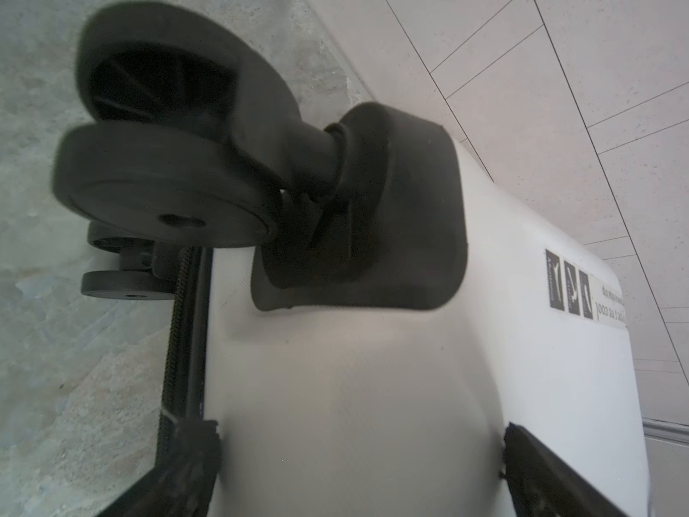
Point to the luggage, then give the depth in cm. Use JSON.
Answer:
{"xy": [360, 380], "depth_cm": 7.8}

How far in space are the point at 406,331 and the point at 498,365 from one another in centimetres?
4.2

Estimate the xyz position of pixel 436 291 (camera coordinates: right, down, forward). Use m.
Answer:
(0.027, 0.009, 0.084)

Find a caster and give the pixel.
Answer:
(167, 192)

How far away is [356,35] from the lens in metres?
0.390

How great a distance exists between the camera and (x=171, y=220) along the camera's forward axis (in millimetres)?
80

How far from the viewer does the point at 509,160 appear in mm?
405

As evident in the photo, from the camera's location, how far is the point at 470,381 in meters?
0.088

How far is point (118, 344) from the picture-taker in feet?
0.706

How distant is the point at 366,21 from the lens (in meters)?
0.374

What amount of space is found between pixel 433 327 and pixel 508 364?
0.041 metres

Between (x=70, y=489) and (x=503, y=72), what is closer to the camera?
(x=70, y=489)

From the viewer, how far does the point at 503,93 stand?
35.6 centimetres

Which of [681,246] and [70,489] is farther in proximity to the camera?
[681,246]

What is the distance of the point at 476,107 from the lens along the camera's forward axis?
0.381m

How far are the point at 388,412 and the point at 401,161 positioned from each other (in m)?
0.065

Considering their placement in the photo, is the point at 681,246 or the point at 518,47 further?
the point at 681,246

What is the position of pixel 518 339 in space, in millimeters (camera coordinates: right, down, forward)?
(69, 30, 110)

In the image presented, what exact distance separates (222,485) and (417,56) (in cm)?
43.5
